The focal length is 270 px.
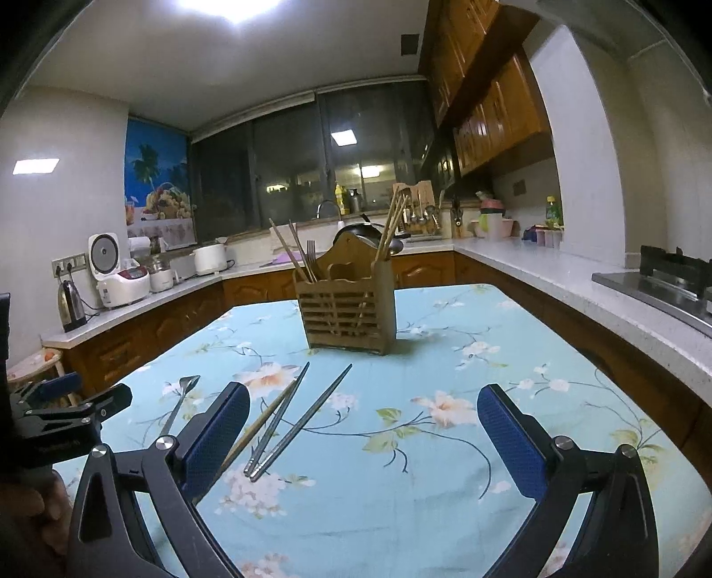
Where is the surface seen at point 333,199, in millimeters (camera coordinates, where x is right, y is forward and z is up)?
(-222, 2073, 846)

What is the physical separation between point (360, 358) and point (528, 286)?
466mm

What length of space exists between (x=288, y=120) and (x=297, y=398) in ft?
7.993

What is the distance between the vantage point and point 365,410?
0.279 m

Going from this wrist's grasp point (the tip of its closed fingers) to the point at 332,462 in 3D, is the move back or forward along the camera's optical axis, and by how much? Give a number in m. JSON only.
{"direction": "forward", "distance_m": 0.079}

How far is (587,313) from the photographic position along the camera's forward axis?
332 millimetres

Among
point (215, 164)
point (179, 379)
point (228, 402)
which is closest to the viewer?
point (228, 402)

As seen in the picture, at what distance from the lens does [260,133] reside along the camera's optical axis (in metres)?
1.983

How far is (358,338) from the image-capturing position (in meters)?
0.417

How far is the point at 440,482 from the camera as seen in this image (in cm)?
17.0

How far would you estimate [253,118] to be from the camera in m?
1.904

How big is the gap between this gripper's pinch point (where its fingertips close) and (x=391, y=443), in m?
0.131

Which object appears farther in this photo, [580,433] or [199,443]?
[580,433]

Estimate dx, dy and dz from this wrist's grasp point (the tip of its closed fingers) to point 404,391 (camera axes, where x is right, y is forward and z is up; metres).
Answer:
(0.048, 0.172, -0.062)

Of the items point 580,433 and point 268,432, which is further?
point 268,432

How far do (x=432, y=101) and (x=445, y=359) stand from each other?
2205mm

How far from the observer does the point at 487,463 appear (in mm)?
176

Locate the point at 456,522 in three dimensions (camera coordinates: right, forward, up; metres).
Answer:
(0.063, 0.132, -0.145)

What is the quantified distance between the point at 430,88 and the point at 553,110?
1449mm

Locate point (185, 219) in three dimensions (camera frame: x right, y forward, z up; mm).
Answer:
(-1617, 2047, 787)

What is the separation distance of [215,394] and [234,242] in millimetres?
2079

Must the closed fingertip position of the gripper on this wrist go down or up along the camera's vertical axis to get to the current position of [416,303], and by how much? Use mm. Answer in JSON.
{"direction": "up", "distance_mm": 42}

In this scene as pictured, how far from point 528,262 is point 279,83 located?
7.348 feet

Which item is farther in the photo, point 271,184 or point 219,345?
point 271,184

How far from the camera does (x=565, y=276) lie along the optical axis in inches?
18.79

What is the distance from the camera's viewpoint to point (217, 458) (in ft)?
0.240

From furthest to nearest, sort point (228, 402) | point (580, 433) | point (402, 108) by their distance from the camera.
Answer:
point (402, 108) → point (580, 433) → point (228, 402)
